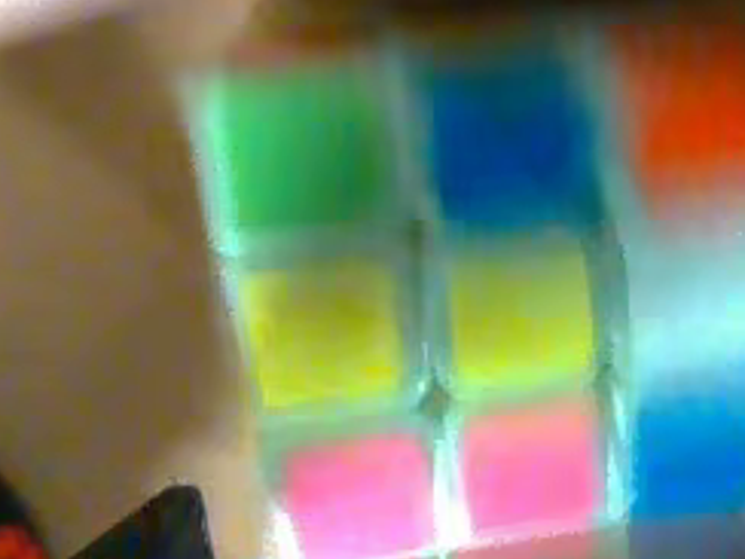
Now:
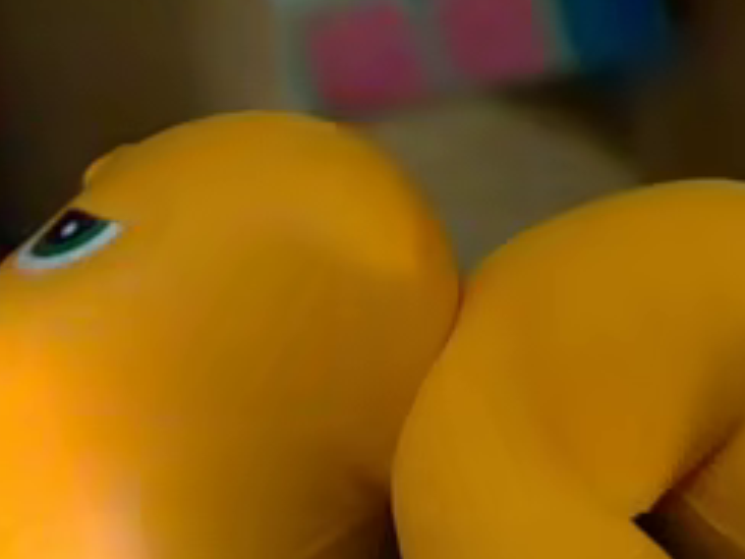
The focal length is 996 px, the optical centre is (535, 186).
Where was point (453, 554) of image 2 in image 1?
moved
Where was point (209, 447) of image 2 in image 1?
out of view
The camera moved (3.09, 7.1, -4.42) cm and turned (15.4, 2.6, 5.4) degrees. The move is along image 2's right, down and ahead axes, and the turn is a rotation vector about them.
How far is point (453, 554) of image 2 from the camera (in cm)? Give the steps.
Same point in image 1: it moved, so can't triangulate
Depth ≈ 7.3 cm
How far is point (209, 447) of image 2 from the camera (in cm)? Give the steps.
Same point in image 1: out of view, so can't triangulate
Depth ≈ 8.8 cm
